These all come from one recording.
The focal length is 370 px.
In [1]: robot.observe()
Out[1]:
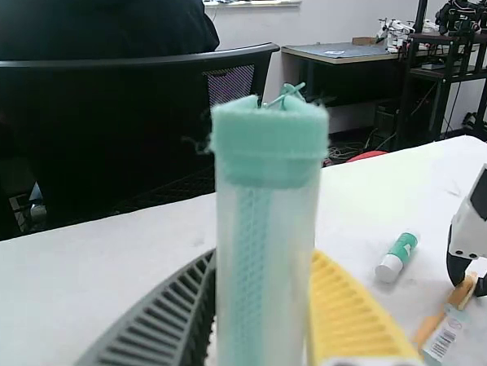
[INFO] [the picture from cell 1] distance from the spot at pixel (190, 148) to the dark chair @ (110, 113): 178 mm
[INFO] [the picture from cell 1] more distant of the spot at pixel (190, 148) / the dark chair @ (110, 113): The spot at pixel (190, 148)
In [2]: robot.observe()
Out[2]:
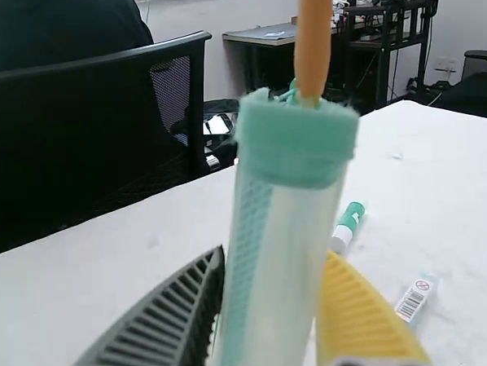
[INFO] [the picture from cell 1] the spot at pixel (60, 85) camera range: 547 mm
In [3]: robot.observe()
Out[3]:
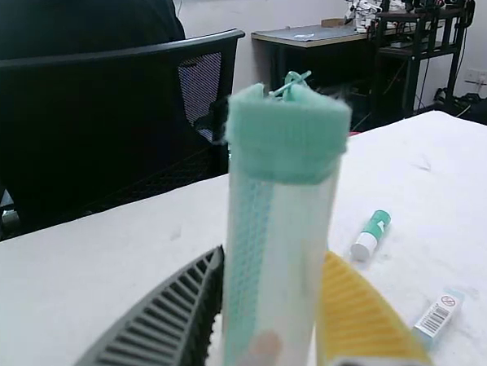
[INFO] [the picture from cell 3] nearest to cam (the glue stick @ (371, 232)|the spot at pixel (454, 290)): The spot at pixel (454, 290)
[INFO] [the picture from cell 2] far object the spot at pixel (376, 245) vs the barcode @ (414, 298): The spot at pixel (376, 245)
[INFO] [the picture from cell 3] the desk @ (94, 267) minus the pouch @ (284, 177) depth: 320 mm
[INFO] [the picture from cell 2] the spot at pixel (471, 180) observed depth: 468 mm
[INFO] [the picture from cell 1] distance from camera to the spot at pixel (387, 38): 2309 mm
